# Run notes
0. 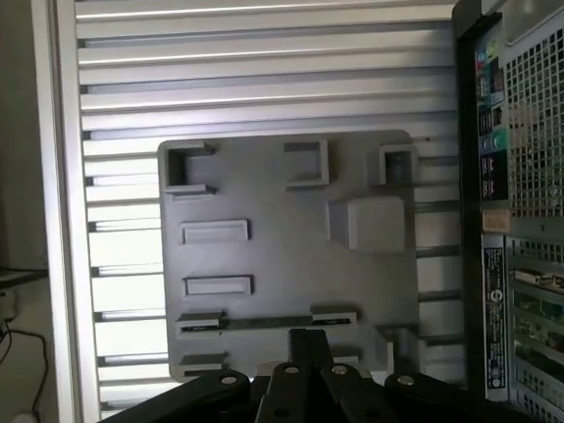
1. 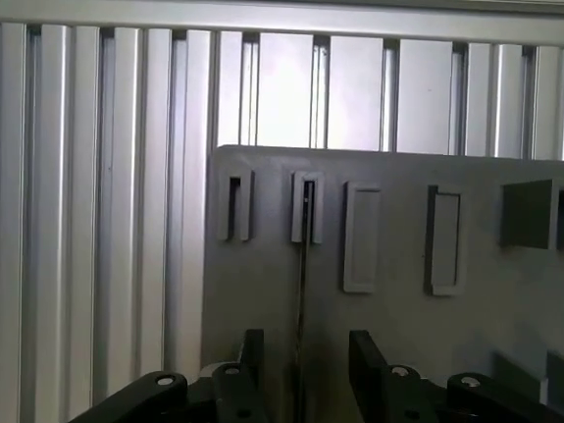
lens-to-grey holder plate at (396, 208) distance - 21.1 cm
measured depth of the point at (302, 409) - 20.9 cm
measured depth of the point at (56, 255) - 21.2 cm
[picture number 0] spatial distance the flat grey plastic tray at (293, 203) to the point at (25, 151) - 114.7 cm
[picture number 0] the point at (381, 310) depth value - 33.1 cm
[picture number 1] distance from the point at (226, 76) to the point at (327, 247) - 11.1 cm
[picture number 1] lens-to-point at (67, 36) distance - 21.4 cm
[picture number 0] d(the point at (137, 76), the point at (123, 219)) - 12.6 cm
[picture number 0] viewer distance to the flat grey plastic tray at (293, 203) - 32.8 cm
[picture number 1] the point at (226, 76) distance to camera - 21.7 cm
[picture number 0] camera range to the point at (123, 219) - 33.6 cm
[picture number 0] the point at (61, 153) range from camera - 34.0 cm
